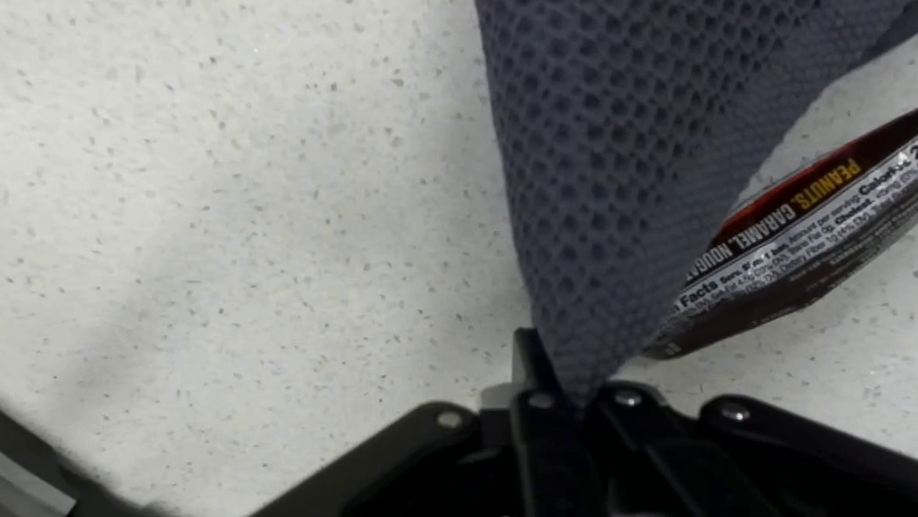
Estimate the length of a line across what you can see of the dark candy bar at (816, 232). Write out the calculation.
Real span ≈ 3.6 cm
Edges: (781, 182), (848, 277)
Apparent span = √((848 − 781)² + (277 − 182)²) = 116 px
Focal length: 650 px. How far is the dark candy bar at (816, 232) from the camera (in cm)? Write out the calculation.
Distance = focal length × real span ÷ apparent span = 650 × 3.6 ÷ 116 = 20.2 cm
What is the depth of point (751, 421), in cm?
11.7
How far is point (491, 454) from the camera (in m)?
0.118
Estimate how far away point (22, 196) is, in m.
0.239
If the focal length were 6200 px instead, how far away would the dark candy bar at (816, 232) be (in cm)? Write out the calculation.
Distance = focal length × real span ÷ apparent span = 6200 × 3.6 ÷ 116 = 192.4 cm
